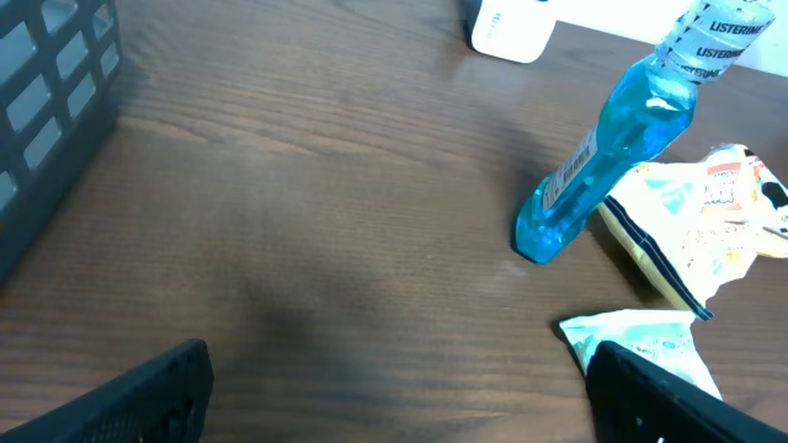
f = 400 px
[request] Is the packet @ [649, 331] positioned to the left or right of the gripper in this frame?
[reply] Should be right.
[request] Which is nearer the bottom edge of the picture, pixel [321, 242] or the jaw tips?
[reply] The jaw tips are nearer the bottom of the picture than pixel [321, 242].
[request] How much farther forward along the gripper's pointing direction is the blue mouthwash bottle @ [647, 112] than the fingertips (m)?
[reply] 0.124 metres.
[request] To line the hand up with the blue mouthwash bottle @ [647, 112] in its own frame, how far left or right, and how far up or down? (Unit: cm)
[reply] Move 12.1 centimetres right and 3.6 centimetres up.
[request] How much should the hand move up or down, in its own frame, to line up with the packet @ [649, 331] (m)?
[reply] It's 0.088 metres down.
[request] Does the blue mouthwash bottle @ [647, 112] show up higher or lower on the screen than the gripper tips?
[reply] The blue mouthwash bottle @ [647, 112] is higher in the picture.
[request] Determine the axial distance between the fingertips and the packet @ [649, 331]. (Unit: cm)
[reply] Around 11.1 centimetres to go.
